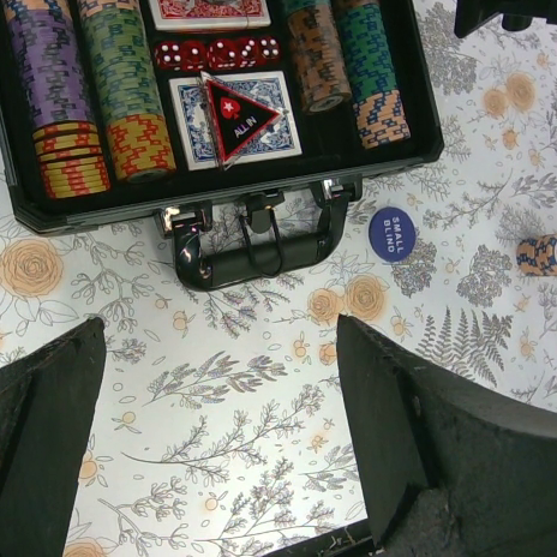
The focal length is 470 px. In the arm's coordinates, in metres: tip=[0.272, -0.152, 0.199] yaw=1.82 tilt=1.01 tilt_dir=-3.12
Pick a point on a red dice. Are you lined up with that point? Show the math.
Red dice: at (216, 54)
Spot straight below the gripper: (129, 326)
Gap right in the picture ~ 0.053 m
Gap up in the picture ~ 0.194 m
Picture right, in the arm's axes = (cos(yaw), sin(yaw)) = (cos(1.82), sin(1.82)) = (-0.247, 0.969)
Picture up, in the arm's axes = (-sin(yaw), cos(yaw)) = (-0.969, -0.247)
Move = gap right * picture right + gap up * picture up = 0.053 * (-0.247, 0.969) + 0.194 * (-0.969, -0.247) = (-0.201, 0.003) m
Target = tip + move = (0.272, -0.152) + (-0.201, 0.003) = (0.071, -0.149) m
Length of the move = sqrt((-0.201)**2 + 0.003**2) = 0.201 m
Lined up (within 0.02 m)? 0.201 >= 0.02, so no
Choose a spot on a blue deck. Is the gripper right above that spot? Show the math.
Blue deck: at (282, 138)
Spot straight below the gripper: (129, 326)
Gap right in the picture ~ 0.105 m
Gap up in the picture ~ 0.137 m
Picture right, in the arm's axes = (cos(yaw), sin(yaw)) = (cos(1.82), sin(1.82)) = (-0.247, 0.969)
Picture up, in the arm's axes = (-sin(yaw), cos(yaw)) = (-0.969, -0.247)
Move = gap right * picture right + gap up * picture up = 0.105 * (-0.247, 0.969) + 0.137 * (-0.969, -0.247) = (-0.159, 0.068) m
Target = tip + move = (0.272, -0.152) + (-0.159, 0.068) = (0.113, -0.084) m
Length of the move = sqrt((-0.159)**2 + 0.068**2) = 0.173 m
Lined up (within 0.02 m)? 0.173 >= 0.02, so no
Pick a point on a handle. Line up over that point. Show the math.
Handle: at (233, 267)
Spot straight below the gripper: (129, 326)
Gap right in the picture ~ 0.068 m
Gap up in the picture ~ 0.041 m
Picture right, in the arm's axes = (cos(yaw), sin(yaw)) = (cos(1.82), sin(1.82)) = (-0.247, 0.969)
Picture up, in the arm's axes = (-sin(yaw), cos(yaw)) = (-0.969, -0.247)
Move = gap right * picture right + gap up * picture up = 0.068 * (-0.247, 0.969) + 0.041 * (-0.969, -0.247) = (-0.057, 0.056) m
Target = tip + move = (0.272, -0.152) + (-0.057, 0.056) = (0.215, -0.096) m
Length of the move = sqrt((-0.057)**2 + 0.056**2) = 0.080 m
Lined up before the move (within 0.02 m)? 0.080 >= 0.02, so no
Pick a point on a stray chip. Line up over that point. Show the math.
Stray chip: at (546, 255)
Spot straight below the gripper: (129, 326)
Gap right in the picture ~ 0.382 m
Gap up in the picture ~ 0.064 m
Picture right, in the arm's axes = (cos(yaw), sin(yaw)) = (cos(1.82), sin(1.82)) = (-0.247, 0.969)
Picture up, in the arm's axes = (-sin(yaw), cos(yaw)) = (-0.969, -0.247)
Move = gap right * picture right + gap up * picture up = 0.382 * (-0.247, 0.969) + 0.064 * (-0.969, -0.247) = (-0.156, 0.354) m
Target = tip + move = (0.272, -0.152) + (-0.156, 0.354) = (0.116, 0.202) m
Length of the move = sqrt((-0.156)**2 + 0.354**2) = 0.387 m
Lined up before the move (within 0.02 m)? 0.387 >= 0.02, so no
